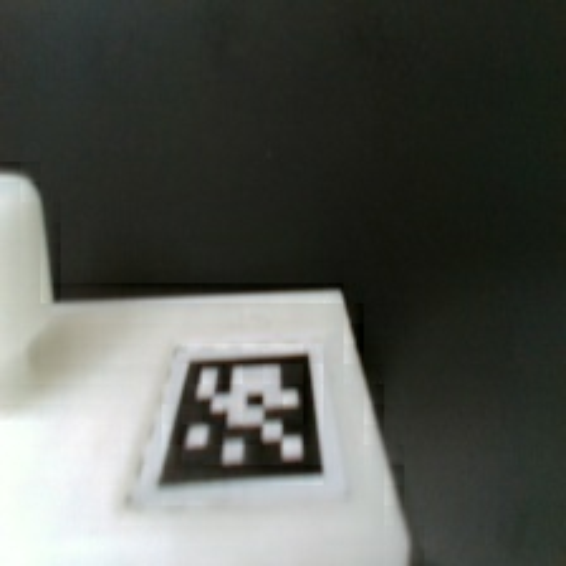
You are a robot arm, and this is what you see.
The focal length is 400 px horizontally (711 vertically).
The black table @ 380,152 is at a depth of 3.3 in.
The surface at 420,168 is at a depth of 3.4 in.
The surface at 466,357 is at a depth of 3.6 in.
The surface at 410,228 is at a depth of 3.4 in.
